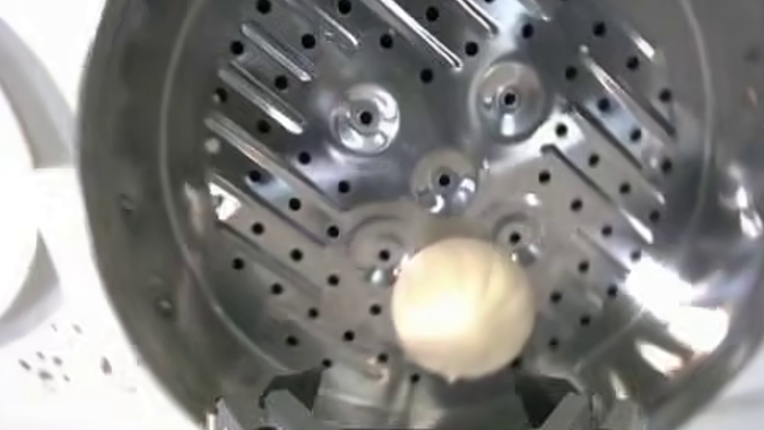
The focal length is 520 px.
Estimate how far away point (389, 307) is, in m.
0.29
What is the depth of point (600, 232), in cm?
28.3
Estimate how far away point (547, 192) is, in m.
0.27
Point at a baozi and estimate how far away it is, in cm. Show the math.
Position in the image: (462, 307)
Endpoints: (392, 319), (533, 295)
Size in pixels = sqrt((533 - 392)^2 + (319 - 295)^2) = 143 px
Actual size ≈ 7.3 cm
Depth = focal length * actual size / size in pixels = 520 * 7.3 / 143 = 26.5 cm
